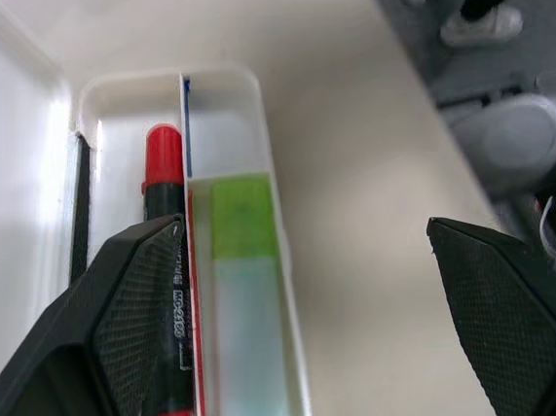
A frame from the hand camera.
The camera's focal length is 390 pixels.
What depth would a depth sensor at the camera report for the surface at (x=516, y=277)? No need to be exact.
7 cm or so.
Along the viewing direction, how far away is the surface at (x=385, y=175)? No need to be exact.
Roughly 19 cm from the viewpoint.
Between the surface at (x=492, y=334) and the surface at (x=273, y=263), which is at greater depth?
The surface at (x=273, y=263) is further.
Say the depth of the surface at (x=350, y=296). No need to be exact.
It's roughly 17 cm from the lens.
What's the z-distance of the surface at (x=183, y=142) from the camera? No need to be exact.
Roughly 18 cm.
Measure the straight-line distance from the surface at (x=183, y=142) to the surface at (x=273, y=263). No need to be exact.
They're about 7 cm apart.
